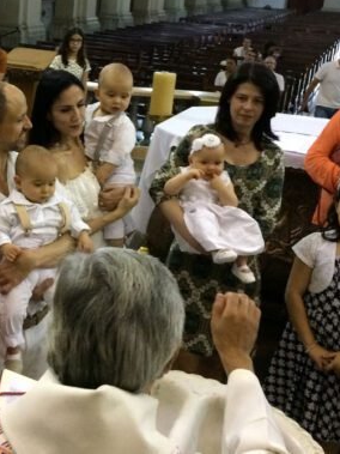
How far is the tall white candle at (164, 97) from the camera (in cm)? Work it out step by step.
Edges: (166, 71), (160, 118)
Actual size ≈ 29.7 cm
Size in pixels = √((166 − 160)² + (118 − 71)²) = 47 px
Focal length ≈ 800 px
Depth = focal length × actual size ÷ size in pixels = 800 × 29.7 ÷ 47 = 505.5 cm
